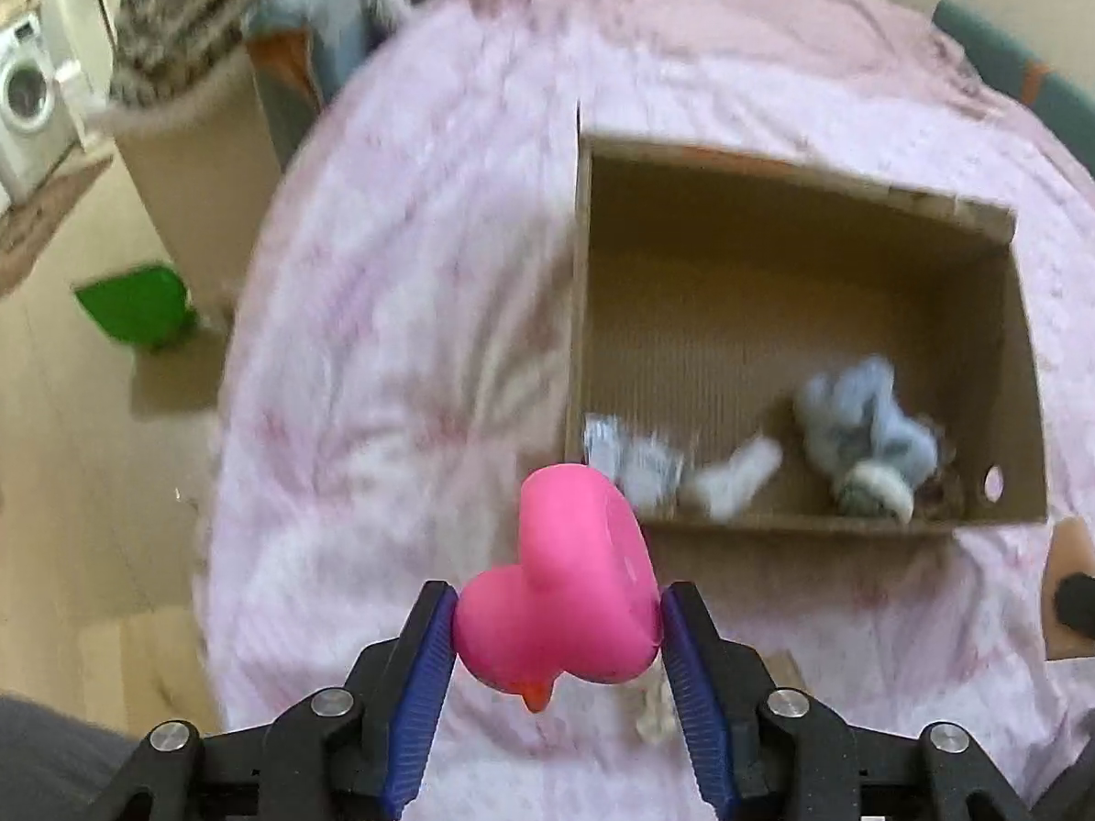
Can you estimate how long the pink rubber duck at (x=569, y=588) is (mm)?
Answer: My estimate is 46mm.
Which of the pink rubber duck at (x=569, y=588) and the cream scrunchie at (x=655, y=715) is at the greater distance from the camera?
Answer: The cream scrunchie.
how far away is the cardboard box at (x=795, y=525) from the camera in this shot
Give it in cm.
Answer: The cardboard box at (x=795, y=525) sits about 23.5cm away.
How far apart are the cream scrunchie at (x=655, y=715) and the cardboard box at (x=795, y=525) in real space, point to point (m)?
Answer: I get 0.113m.
